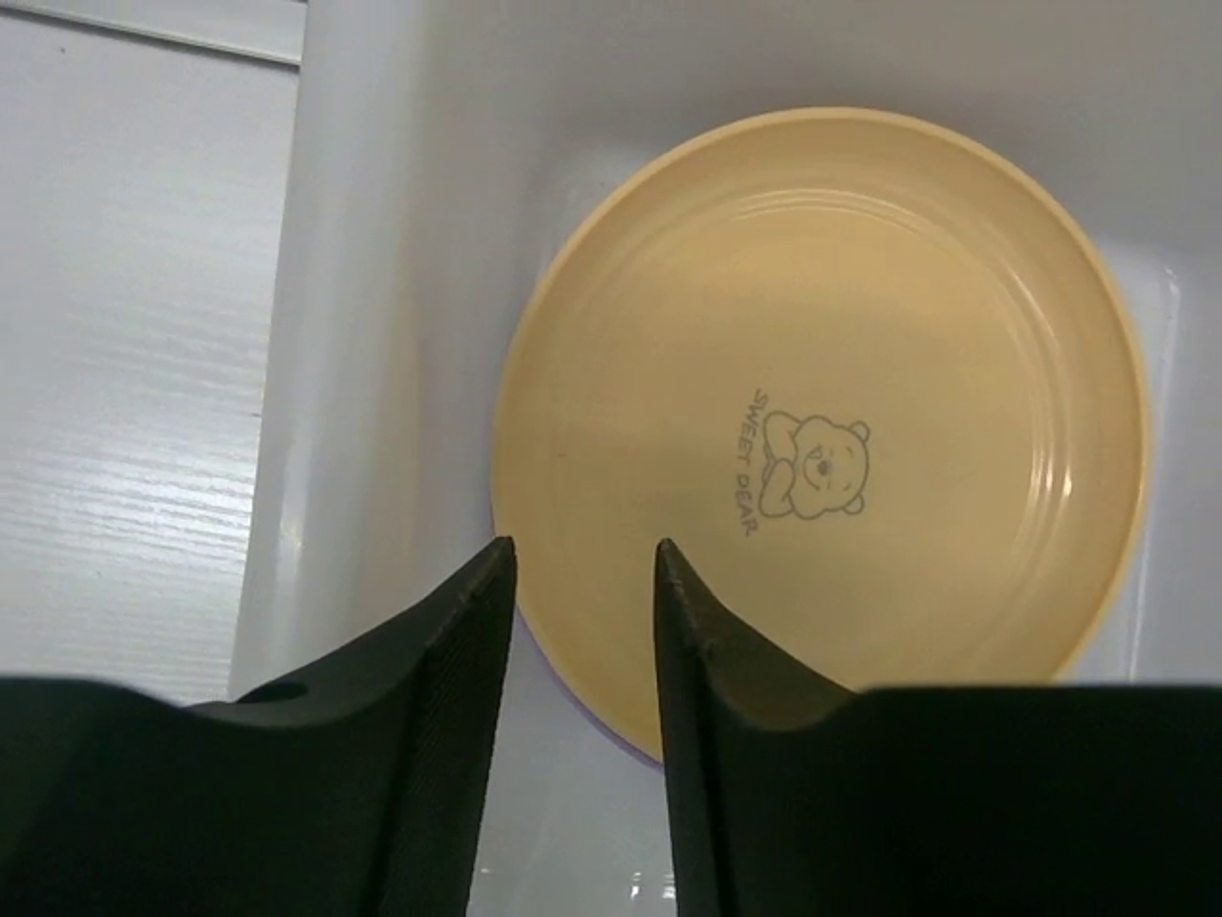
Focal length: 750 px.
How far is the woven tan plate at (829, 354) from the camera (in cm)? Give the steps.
Physical size ≈ 19.7 cm
Edges: (493, 479), (1134, 352)
Size in the image = √((1134 - 493)² + (479 - 352)²) = 653 px
Depth = focal length × physical size / size in the image = 750 × 19.7 / 653 = 22.6 cm
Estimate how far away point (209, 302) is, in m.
0.23
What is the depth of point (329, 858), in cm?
5.9
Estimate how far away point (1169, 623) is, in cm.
26.2
